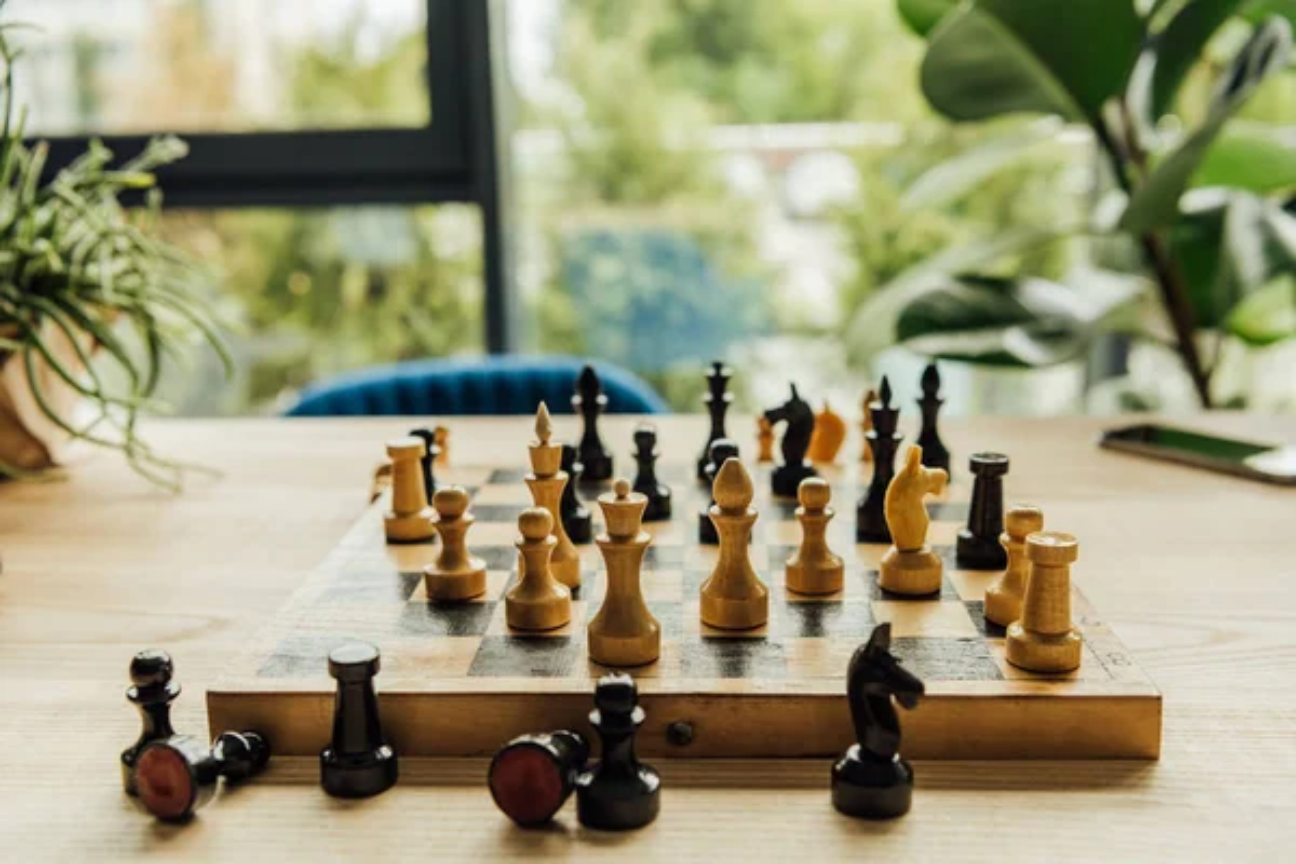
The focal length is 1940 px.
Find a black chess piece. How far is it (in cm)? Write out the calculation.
Position in the image: (875, 735)
Endpoints: (871, 817), (884, 625)
Apparent size = √((884 - 871)² + (817 - 625)²) = 192 px
True size ≈ 7.3 cm
Distance from the camera = focal length × true size / apparent size = 1940 × 7.3 / 192 = 73.8 cm
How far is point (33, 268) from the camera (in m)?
1.17
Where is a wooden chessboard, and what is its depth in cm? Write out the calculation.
Position in the image: (694, 668)
Endpoints: (260, 636), (1154, 687)
Apparent size = √((1154 - 260)² + (687 - 636)²) = 895 px
True size ≈ 36.7 cm
Distance from the camera = focal length × true size / apparent size = 1940 × 36.7 / 895 = 79.6 cm
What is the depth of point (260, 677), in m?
0.80
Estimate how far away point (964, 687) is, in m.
0.78
